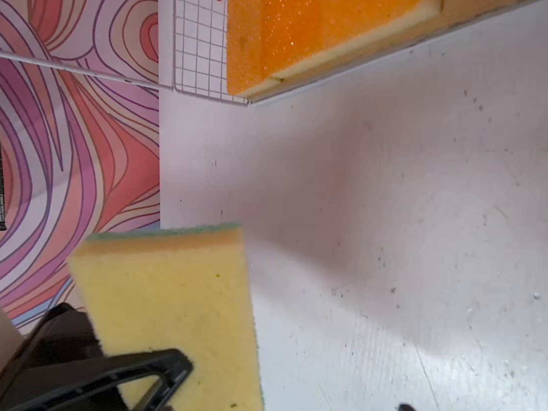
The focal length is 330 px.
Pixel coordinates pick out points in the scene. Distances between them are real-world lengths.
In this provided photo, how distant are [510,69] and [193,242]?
6.09 inches

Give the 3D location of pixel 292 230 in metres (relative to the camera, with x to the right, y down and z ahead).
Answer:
(0.017, 0.022, 0.296)

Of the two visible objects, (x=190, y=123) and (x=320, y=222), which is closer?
(x=320, y=222)

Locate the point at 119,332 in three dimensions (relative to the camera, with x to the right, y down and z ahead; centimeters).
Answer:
(-6.8, 5.2, 14.3)

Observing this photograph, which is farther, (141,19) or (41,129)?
(141,19)

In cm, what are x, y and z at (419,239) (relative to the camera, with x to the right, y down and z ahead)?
(8.3, 1.9, 18.8)

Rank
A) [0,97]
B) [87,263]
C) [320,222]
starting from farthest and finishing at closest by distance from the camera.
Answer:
[0,97] → [320,222] → [87,263]

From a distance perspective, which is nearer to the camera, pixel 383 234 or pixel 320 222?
pixel 383 234

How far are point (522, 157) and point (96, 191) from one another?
735 millimetres

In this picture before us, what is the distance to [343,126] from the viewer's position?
24.1 cm

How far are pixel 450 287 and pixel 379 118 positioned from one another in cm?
10.4

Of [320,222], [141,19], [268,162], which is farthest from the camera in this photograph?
[141,19]

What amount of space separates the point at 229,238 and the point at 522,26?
0.152 metres

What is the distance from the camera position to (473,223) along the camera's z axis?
16.3cm

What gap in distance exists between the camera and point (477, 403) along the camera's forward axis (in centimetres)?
15.7

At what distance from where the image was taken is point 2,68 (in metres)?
0.615

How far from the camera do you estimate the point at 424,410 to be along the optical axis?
0.182m

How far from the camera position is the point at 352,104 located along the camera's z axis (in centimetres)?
23.4

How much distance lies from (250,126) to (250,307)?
0.844 feet

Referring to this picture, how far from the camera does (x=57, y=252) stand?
676 millimetres

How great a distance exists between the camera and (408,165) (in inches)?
7.67

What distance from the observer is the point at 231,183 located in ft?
1.317

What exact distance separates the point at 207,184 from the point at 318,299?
0.867 ft
